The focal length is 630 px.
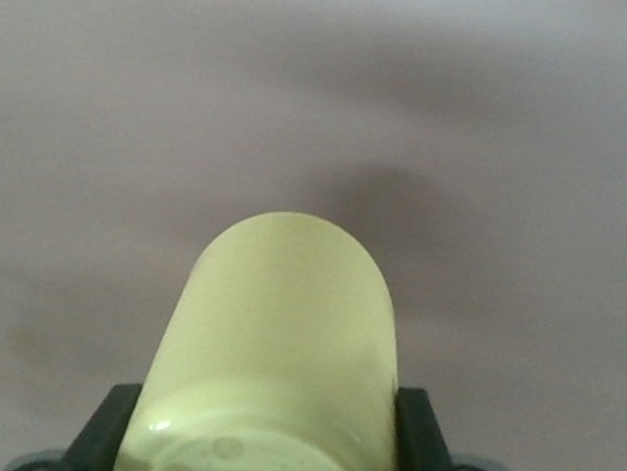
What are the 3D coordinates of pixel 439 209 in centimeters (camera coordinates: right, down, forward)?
(6.7, -1.4, 33.4)

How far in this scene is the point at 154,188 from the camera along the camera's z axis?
0.358 m

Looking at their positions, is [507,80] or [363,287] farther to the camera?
[507,80]

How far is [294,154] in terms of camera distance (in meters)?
0.337

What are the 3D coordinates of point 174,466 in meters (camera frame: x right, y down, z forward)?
(-0.025, 0.041, 0.115)

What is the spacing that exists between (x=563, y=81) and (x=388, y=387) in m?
0.222

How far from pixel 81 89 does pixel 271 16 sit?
11.6 cm

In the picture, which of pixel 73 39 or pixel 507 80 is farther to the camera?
pixel 73 39

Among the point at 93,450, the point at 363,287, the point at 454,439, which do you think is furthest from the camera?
the point at 454,439

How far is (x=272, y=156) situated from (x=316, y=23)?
0.243ft

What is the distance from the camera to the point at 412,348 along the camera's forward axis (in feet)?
1.195

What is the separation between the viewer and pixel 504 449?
37.6cm

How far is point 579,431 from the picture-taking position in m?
0.364

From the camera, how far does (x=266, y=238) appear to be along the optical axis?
0.534ft

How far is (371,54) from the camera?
312mm

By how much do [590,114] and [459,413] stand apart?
185 mm

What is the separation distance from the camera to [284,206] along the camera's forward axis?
0.348 meters

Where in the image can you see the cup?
[269, 350]
